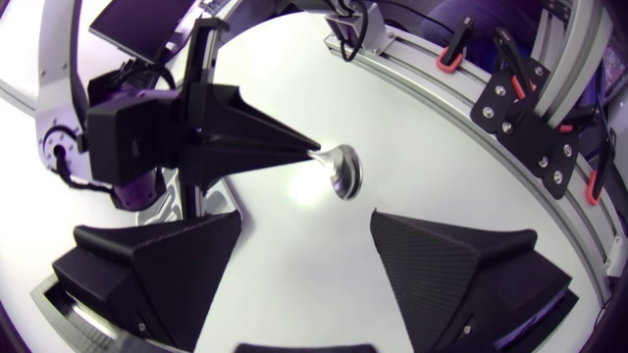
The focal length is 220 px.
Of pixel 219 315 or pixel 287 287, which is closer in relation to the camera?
pixel 287 287

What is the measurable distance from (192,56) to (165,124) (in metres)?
0.049

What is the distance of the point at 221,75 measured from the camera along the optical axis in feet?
1.909

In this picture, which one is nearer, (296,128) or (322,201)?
(322,201)

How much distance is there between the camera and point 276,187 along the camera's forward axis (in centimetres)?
35.5

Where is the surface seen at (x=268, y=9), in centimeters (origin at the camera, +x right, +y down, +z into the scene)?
(-31.6, -130.7, 159.2)

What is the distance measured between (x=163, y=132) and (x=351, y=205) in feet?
0.777

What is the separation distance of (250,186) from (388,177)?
0.764 feet

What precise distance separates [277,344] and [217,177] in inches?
12.07

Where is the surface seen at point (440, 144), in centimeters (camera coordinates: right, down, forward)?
(17.4, -2.0, 24.9)

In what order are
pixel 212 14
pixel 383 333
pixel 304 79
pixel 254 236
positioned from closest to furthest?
pixel 383 333, pixel 254 236, pixel 304 79, pixel 212 14

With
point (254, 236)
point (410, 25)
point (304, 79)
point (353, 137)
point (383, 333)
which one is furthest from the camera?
point (410, 25)

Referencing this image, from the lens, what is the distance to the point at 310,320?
25.5 cm

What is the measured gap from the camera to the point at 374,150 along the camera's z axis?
294 mm

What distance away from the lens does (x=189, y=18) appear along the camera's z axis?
118.4 centimetres

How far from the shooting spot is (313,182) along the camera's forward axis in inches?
12.76

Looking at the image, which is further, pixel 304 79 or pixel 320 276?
pixel 304 79

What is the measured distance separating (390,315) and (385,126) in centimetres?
25.4

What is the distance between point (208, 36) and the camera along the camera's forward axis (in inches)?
5.01

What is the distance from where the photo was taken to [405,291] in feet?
0.219

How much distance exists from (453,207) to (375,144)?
13.6cm

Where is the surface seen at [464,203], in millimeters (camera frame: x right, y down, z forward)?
(190, 52, 212)

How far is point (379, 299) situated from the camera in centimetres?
22.5
